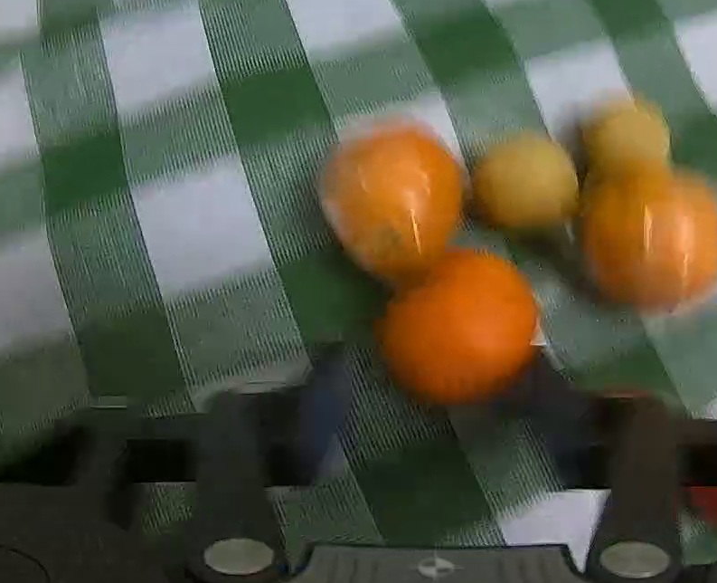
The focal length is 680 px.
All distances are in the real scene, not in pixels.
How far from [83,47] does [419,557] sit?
188 millimetres

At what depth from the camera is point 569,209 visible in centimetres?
16.9

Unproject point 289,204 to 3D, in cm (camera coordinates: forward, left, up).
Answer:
(17.9, 1.9, 2.3)

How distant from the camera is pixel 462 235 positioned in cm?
17.7

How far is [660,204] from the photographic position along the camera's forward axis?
150mm

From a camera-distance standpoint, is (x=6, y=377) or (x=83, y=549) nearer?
(x=83, y=549)

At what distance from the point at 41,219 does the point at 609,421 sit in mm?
157

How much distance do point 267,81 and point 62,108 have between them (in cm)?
6.5

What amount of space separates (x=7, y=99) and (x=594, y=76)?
185 millimetres

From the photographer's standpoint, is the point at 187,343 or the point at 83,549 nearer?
the point at 83,549

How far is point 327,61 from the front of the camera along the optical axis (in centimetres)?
19.0

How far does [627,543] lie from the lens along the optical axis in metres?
0.064

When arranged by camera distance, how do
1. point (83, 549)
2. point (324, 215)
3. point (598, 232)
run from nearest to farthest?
point (83, 549), point (598, 232), point (324, 215)

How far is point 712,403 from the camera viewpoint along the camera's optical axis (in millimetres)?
163

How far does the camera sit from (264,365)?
0.552ft

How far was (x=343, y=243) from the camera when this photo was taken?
0.162 meters

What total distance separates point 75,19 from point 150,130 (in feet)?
0.179

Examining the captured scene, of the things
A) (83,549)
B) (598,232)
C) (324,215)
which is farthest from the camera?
(324,215)

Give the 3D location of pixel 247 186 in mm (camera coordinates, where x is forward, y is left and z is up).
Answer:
(180, 30, 28)

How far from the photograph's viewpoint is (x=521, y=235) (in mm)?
176

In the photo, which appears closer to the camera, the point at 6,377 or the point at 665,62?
the point at 6,377

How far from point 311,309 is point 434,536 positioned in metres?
0.065

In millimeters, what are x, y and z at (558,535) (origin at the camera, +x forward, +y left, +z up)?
(155, -47, -62)
